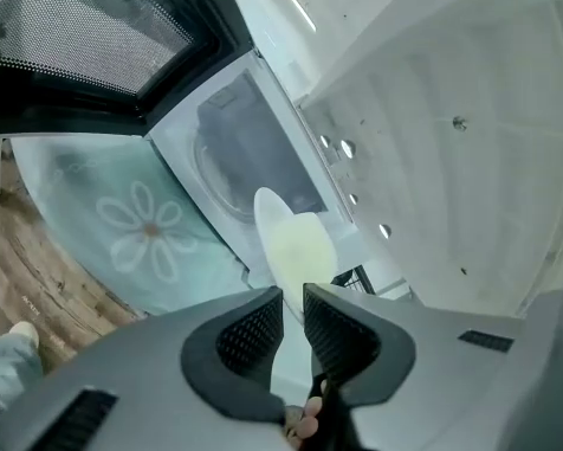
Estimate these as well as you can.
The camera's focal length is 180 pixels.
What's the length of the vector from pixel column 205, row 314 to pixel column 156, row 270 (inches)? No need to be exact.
7 in.
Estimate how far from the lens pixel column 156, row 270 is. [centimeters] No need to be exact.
20 cm.
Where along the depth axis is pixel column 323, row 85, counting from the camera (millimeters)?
2866 mm.
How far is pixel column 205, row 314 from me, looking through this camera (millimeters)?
75 mm.
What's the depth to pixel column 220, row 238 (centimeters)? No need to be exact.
35 cm.
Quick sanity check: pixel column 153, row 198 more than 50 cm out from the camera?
No.
